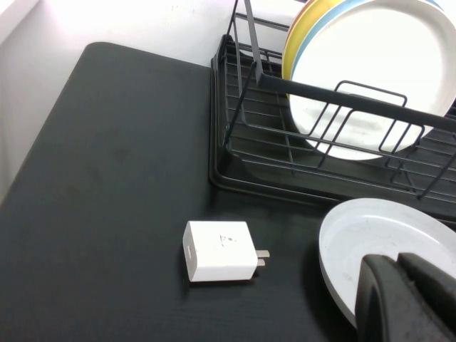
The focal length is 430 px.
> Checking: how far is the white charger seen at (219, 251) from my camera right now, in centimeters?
The camera is 36.4 cm from the white charger seen at (219, 251).
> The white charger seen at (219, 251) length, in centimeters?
It comes to about 7.5 cm.
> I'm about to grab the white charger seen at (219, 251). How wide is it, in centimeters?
I'd estimate 5.2 cm.
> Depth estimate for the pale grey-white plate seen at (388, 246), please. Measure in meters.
The camera is 0.462 m from the pale grey-white plate seen at (388, 246).
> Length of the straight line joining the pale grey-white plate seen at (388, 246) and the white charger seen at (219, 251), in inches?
It comes to 8.0 in.
